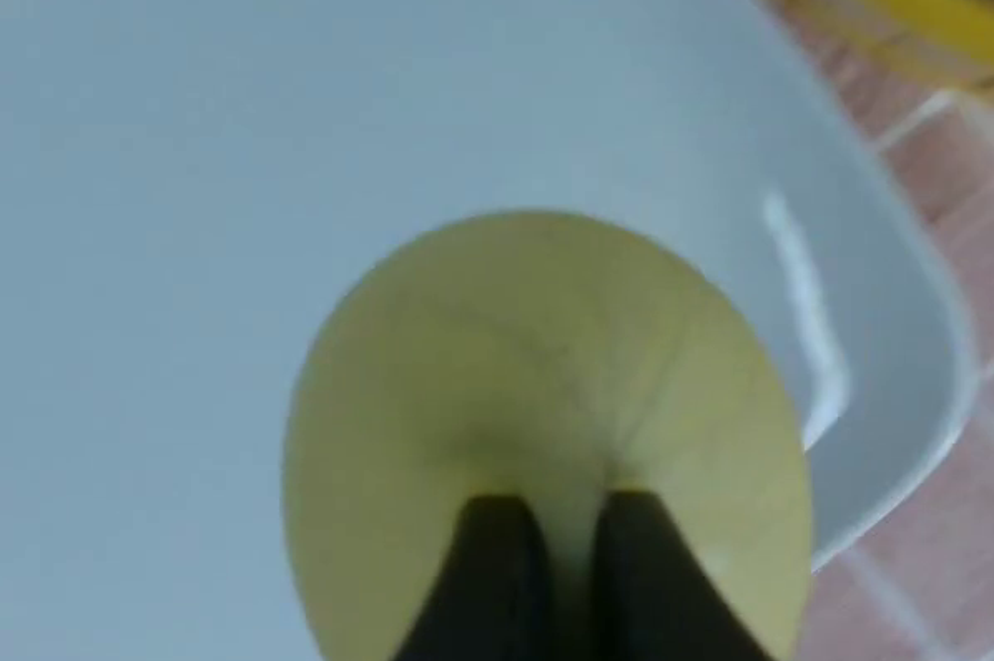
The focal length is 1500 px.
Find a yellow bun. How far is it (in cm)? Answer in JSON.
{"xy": [536, 367], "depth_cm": 11.6}
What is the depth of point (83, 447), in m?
0.309
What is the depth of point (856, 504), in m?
0.280
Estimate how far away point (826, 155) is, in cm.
28.8
